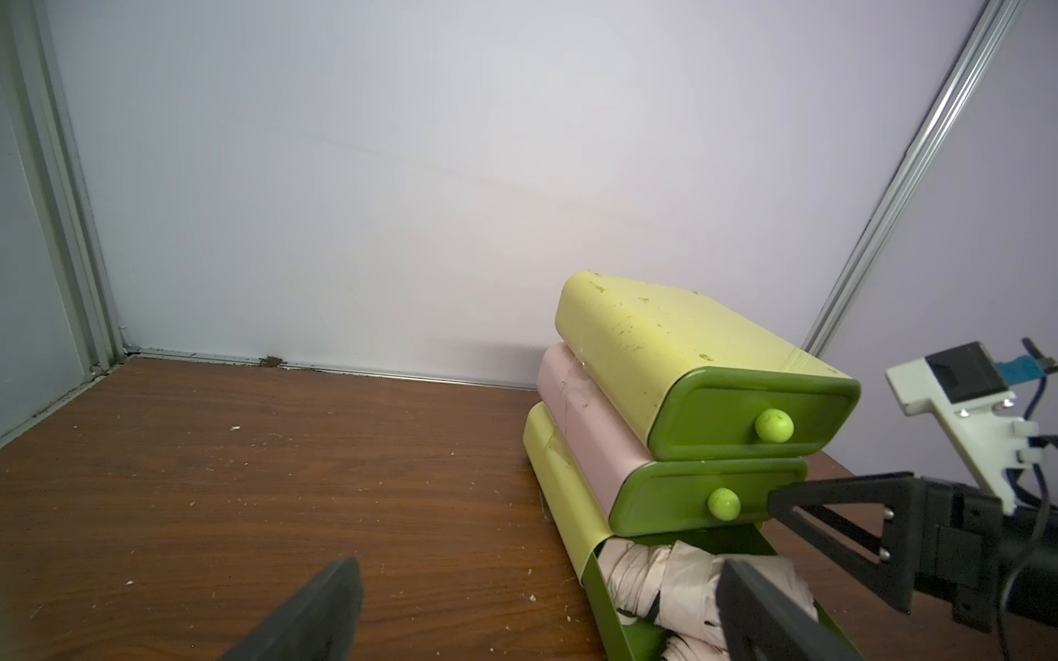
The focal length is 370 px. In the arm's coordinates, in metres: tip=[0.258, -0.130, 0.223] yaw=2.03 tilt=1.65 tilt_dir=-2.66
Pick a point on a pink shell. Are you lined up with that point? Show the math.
Pink shell: at (584, 423)
Where the gripper would land if lowered straight down: below the picture
Gap right in the picture ≈ 0.070 m
Gap up in the picture ≈ 0.211 m
Picture right, in the arm's axes = (cos(yaw), sin(yaw)) = (cos(2.03), sin(2.03)) = (-0.443, 0.896)
Picture up, in the arm's axes = (-sin(yaw), cos(yaw)) = (-0.896, -0.443)
Move = gap right × picture right + gap up × picture up = 0.070 × (-0.443, 0.896) + 0.211 × (-0.896, -0.443) = (-0.220, -0.031) m
Goal = tip + move = (0.258, -0.130) + (-0.220, -0.031) = (0.038, -0.161) m
Length of the move = √((-0.220)² + (-0.031)²) = 0.222 m
Lined up (within 0.02 m)? 0.222 ≥ 0.02, so no
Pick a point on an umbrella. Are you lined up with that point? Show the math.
Umbrella: at (659, 577)
Where the gripper would land if lowered straight down: below the picture
Gap right in the picture ≈ 0.137 m
Gap up in the picture ≈ 0.132 m
Picture right, in the arm's axes = (cos(yaw), sin(yaw)) = (cos(2.03), sin(2.03)) = (-0.443, 0.896)
Picture up, in the arm's axes = (-sin(yaw), cos(yaw)) = (-0.896, -0.443)
Move = gap right × picture right + gap up × picture up = 0.137 × (-0.443, 0.896) + 0.132 × (-0.896, -0.443) = (-0.179, 0.064) m
Goal = tip + move = (0.258, -0.130) + (-0.179, 0.064) = (0.079, -0.066) m
Length of the move = √((-0.179)² + 0.064²) = 0.190 m
Lined up (within 0.02 m)? 0.190 ≥ 0.02, so no
